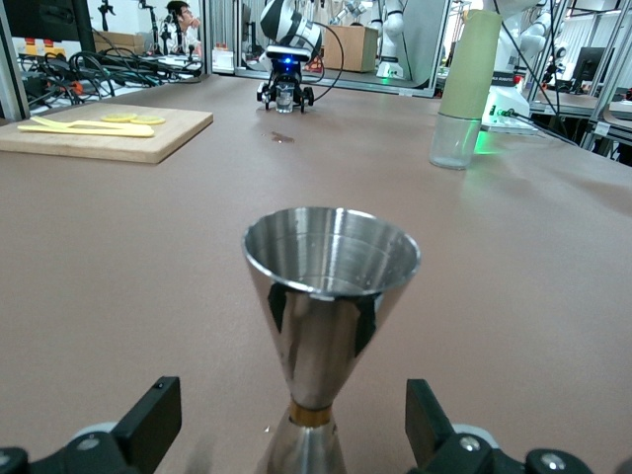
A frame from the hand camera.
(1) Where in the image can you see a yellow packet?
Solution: No yellow packet in view, so I can't say.
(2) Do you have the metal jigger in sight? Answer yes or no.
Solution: Yes.
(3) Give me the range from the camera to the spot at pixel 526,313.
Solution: 284 millimetres.
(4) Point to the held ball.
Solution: I can't see the held ball here.
